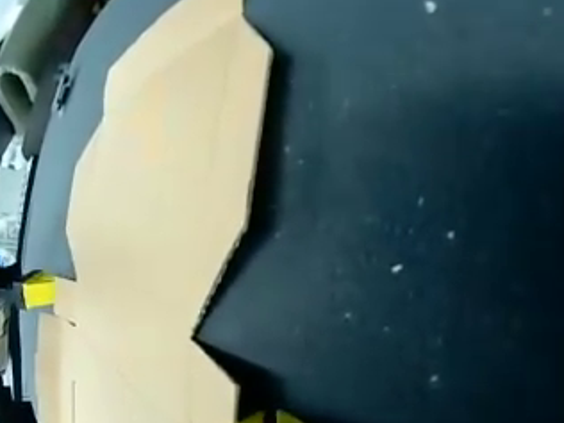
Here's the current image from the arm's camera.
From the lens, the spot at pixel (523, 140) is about 0.064 m away.
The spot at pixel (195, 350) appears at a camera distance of 0.127 m.
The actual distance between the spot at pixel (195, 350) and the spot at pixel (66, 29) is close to 2.121 m.
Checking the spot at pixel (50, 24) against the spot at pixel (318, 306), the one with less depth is the spot at pixel (318, 306).
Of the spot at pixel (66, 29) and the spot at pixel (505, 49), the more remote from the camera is the spot at pixel (66, 29).
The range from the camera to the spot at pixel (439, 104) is 0.080 m.
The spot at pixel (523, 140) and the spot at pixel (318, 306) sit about 0.064 m from each other.
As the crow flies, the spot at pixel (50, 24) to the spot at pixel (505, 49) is 2.104 m.
